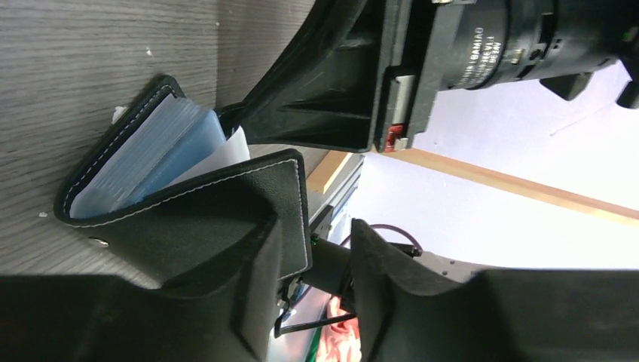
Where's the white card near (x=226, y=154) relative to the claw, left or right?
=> left
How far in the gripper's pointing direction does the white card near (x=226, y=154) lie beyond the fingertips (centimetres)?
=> 1.8 centimetres
